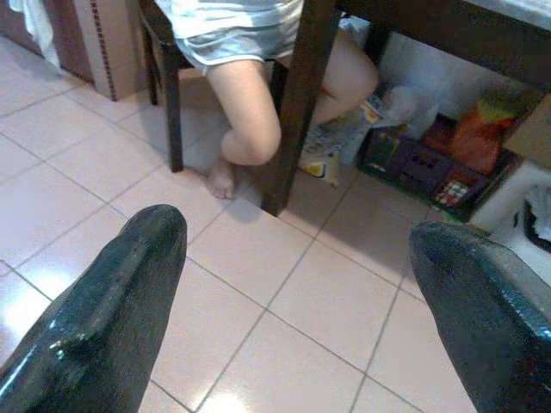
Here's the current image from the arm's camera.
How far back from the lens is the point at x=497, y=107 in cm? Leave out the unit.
101.6
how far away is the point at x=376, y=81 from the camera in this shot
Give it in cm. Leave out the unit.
89.3
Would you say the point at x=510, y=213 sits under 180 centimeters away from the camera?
yes
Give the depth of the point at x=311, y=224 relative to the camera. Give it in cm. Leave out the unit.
106.2
